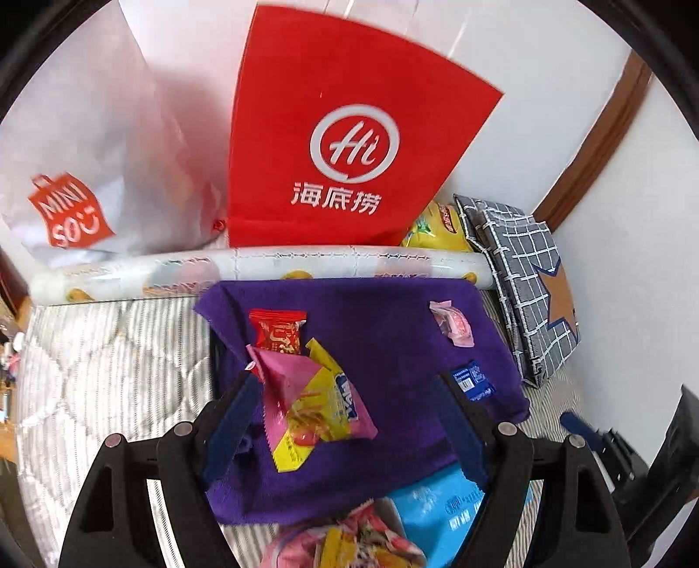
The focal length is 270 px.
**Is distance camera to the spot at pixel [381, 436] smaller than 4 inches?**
no

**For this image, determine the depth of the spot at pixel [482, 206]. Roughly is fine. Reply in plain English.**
The camera is separated from the spot at pixel [482, 206] by 14 inches.

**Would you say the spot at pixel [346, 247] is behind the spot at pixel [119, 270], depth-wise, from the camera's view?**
yes

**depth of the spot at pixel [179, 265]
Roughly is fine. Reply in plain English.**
Seen from the camera, the spot at pixel [179, 265] lies at a depth of 8 inches.

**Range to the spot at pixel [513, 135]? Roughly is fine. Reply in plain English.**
Relative to the camera, the spot at pixel [513, 135] sits at a depth of 14 inches.

